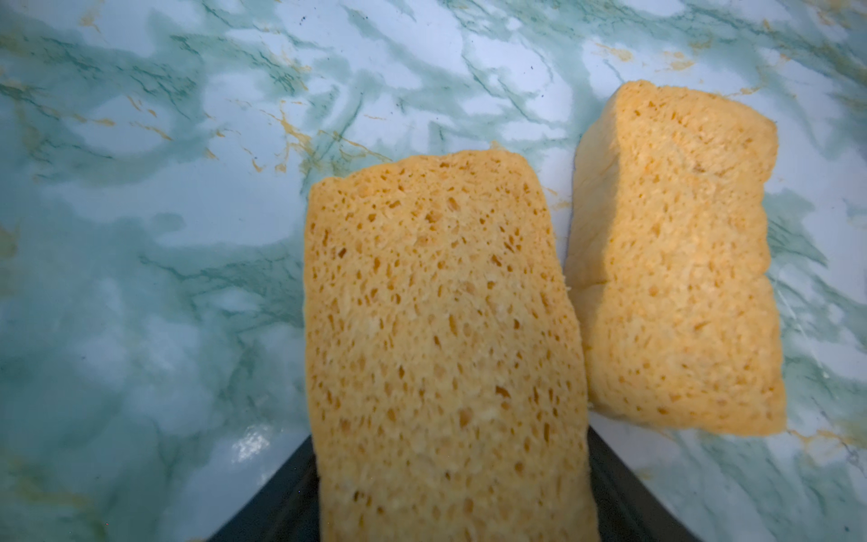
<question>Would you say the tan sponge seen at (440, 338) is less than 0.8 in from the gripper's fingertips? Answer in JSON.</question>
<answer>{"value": false}</answer>
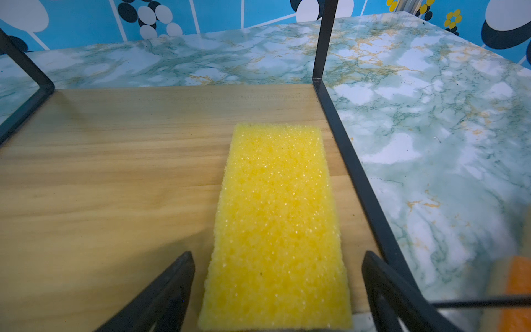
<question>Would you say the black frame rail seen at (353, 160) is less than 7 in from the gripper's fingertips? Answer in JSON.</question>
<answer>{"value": true}</answer>
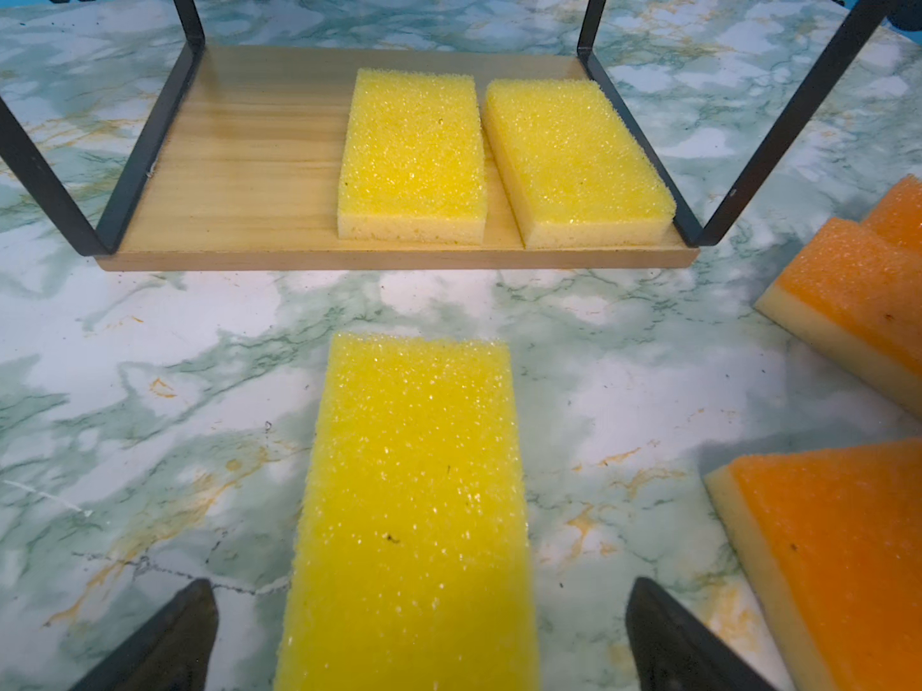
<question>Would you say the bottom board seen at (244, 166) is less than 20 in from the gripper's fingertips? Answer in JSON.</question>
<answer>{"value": true}</answer>
